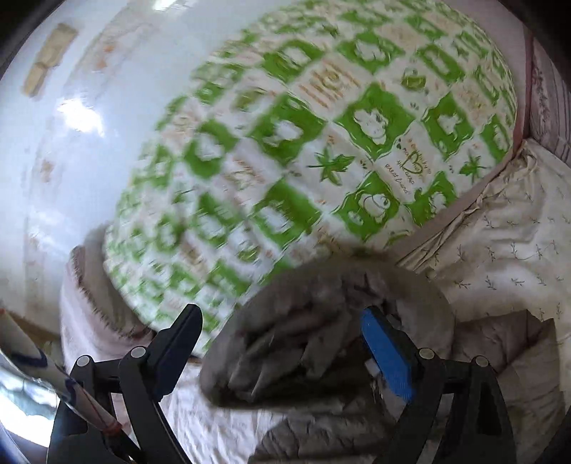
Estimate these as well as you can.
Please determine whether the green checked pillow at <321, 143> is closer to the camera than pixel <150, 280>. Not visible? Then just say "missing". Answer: yes
